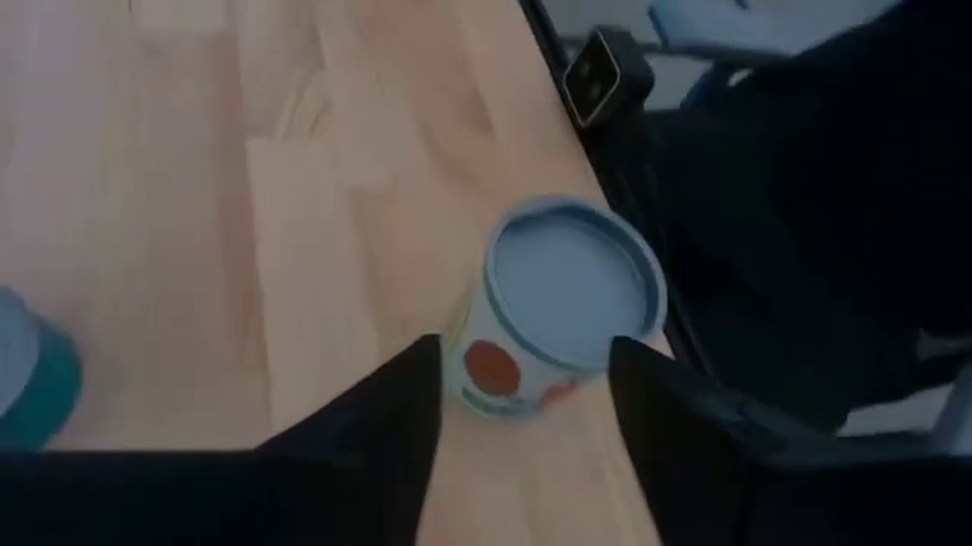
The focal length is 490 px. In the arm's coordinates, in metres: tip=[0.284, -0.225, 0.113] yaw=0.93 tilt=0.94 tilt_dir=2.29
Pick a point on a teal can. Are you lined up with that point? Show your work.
Teal can: at (38, 354)
Spot straight below the gripper: (435, 467)
Offset right in the image ≈ -0.139 m
Offset up in the image ≈ 0.021 m
Image right, in the arm's axes = (cos(yaw), sin(yaw)) = (cos(0.93), sin(0.93)) = (0.598, 0.802)
Image up, in the arm's axes = (-sin(yaw), cos(yaw)) = (-0.802, 0.598)
Move = offset right × image right + offset up × image up = -0.139 × (0.598, 0.802) + 0.021 × (-0.802, 0.598) = (-0.100, -0.099) m
New position = tip + move = (0.284, -0.225) + (-0.100, -0.099) = (0.184, -0.324) m
Length of the move = √((-0.100)² + (-0.099)²) = 0.141 m
Lined up (within 0.02 m)? 0.141 ≥ 0.02, so no
